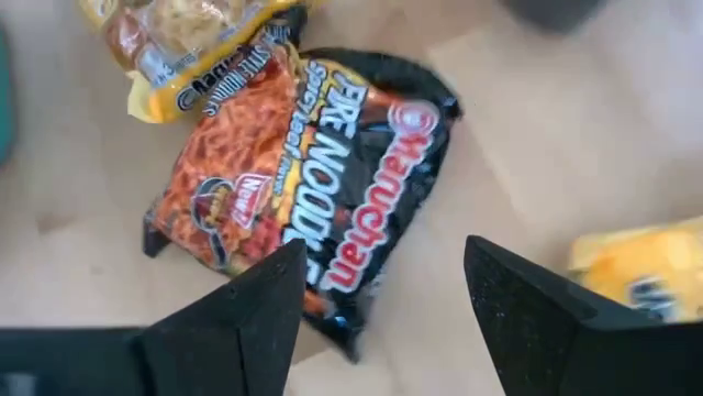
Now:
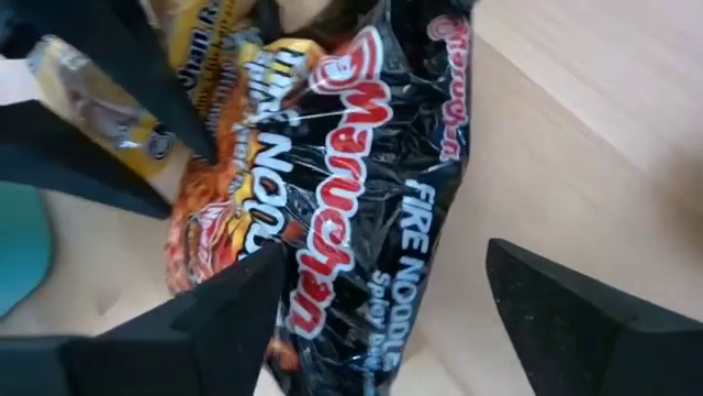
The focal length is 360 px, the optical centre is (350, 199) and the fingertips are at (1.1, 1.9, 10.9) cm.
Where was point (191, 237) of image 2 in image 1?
[219, 198]
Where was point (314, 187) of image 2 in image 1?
[363, 188]
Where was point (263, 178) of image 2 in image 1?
[315, 169]
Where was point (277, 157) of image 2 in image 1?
[330, 157]
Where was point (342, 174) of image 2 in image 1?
[386, 185]
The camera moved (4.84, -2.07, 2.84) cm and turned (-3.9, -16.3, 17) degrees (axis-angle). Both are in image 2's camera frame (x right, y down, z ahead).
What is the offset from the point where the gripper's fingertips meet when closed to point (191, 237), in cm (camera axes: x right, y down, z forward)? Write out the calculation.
Match in image 1: (219, 198)
Lens distortion: small
With the camera's turn undone = (219, 198) rotated by (3.9, 16.3, -17) degrees = (327, 196)
Disparity in x = 327 - 191 = 136 px
Pixels from centre = 327 - 350 = -23 px
Depth = (focal length × move right - pixels from centre × move ahead) / disparity = (360 × 4.84 - (-23) × 2.84) / 136 = (1742.4 - (-65.32)) / 136 = 1807.72 / 136 = 13.3 cm
Right of the camera = (x - centre x) × depth / focal length = (191 - 350) × 13.3 / 360 = -5.9 cm
Down from the camera = (y - centre y) × depth / focal length = (237 - 199) × 13.3 / 360 = 1.4 cm
Offset = (right, down, depth) - fingertips = (-5.9, 1.4, 13.3) - (1.1, 1.9, 10.9) = (-7.0, -0.5, 2.4) cm
Would closing now pinch that exact spot? no
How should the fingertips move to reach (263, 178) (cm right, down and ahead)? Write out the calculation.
Match in image 1: (315, 169)
Lens distortion: small
With the camera's turn undone = (315, 169) rotated by (3.9, 16.3, -17) degrees = (406, 140)
Disparity in x = 406 - 263 = 143 px
Pixels from centre = 406 - 350 = 56 px
Depth = (focal length × move right - pixels from centre × move ahead) / disparity = (360 × 4.84 - 56 × 2.84) / 143 = (1742.4 - 159.04) / 143 = 1583.36 / 143 = 11.1 cm
Right of the camera = (x - centre x) × depth / focal length = (263 - 350) × 11.1 / 360 = -2.7 cm
Down from the camera = (y - centre y) × depth / focal length = (178 - 199) × 11.1 / 360 = -0.6 cm
Offset = (right, down, depth) - fingertips = (-2.7, -0.6, 11.1) - (1.1, 1.9, 10.9) = (-3.8, -2.5, 0.2) cm
Would closing now pinch that exact spot? no
